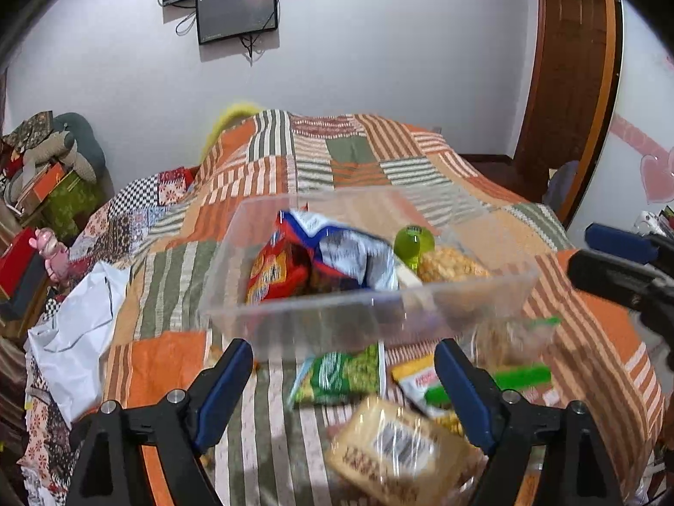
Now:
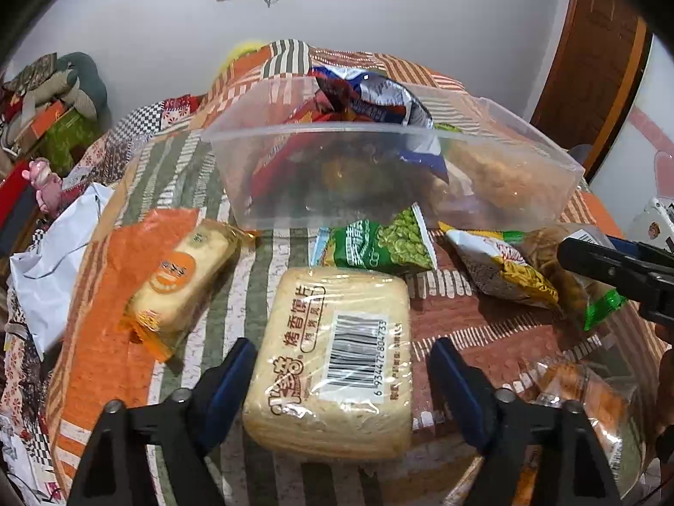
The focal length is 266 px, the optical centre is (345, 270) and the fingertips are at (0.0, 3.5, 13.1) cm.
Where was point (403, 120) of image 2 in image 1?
[359, 276]
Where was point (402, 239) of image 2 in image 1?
[361, 372]
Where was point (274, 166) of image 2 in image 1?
[259, 320]
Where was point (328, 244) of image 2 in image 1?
[308, 372]
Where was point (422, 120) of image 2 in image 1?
[380, 261]
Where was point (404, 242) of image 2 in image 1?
[361, 375]
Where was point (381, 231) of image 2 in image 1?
[346, 364]
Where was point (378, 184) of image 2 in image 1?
[348, 320]
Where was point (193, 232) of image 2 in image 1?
[204, 358]
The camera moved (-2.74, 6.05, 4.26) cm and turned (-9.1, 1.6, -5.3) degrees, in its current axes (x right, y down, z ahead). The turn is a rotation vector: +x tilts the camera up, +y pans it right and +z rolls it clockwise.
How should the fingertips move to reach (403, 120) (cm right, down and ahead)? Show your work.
In image 1: (359, 276)
Lens distortion: too large to triangulate
Depth ≈ 13.4 cm
Right of the camera ≈ 3.4 cm
Down from the camera ≈ -8.7 cm
From the fingertips = (right, down, depth) − fingertips = (3.4, -8.7, 13.4) − (0.0, 3.5, 13.1) = (3.4, -12.2, 0.3) cm
Would the fingertips close on that exact spot? no
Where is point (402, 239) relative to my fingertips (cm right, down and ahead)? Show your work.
In image 1: (361, 372)
Lens distortion: too large to triangulate
Depth ≈ 12.9 cm
Right of the camera ≈ 2.9 cm
Down from the camera ≈ -1.6 cm
From the fingertips = (right, down, depth) − fingertips = (2.9, -1.6, 12.9) − (0.0, 3.5, 13.1) = (2.9, -5.1, -0.2) cm
Would the fingertips close on that exact spot? no
